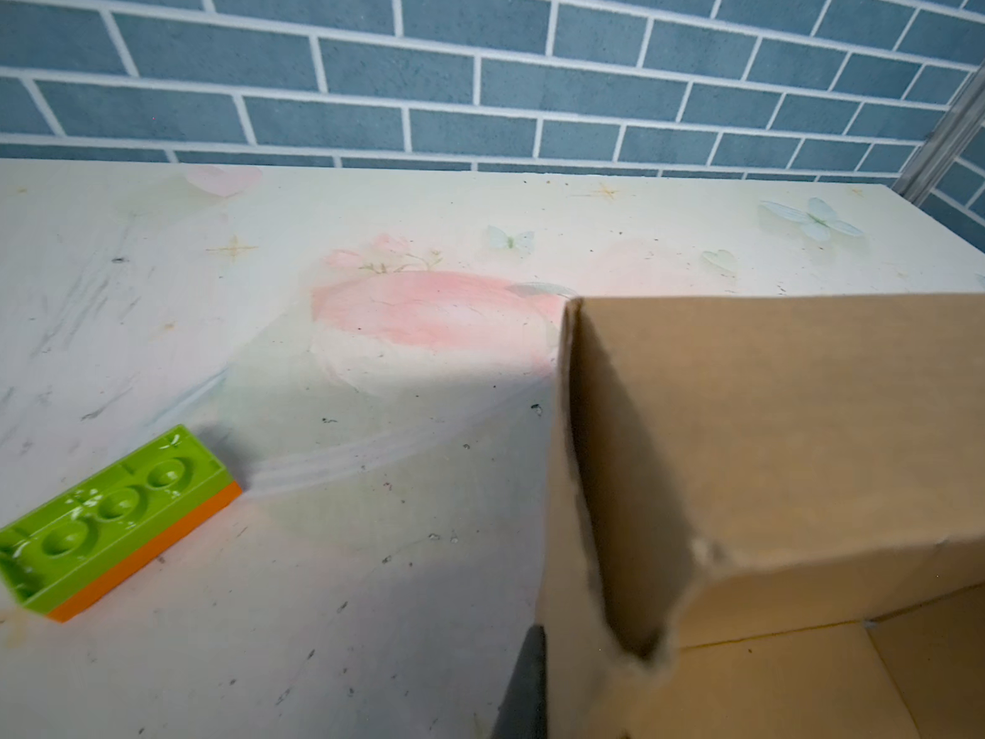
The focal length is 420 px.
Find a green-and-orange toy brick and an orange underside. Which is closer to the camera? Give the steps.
Green-and-orange toy brick: at (65, 554), depth: about 15.2 cm
Orange underside: at (228, 493), depth: about 18.4 cm
Comparison: 15.2 < 18.4
Closer to the camera: green-and-orange toy brick
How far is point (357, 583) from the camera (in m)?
0.18
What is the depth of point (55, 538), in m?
0.15
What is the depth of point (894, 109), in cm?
54.0
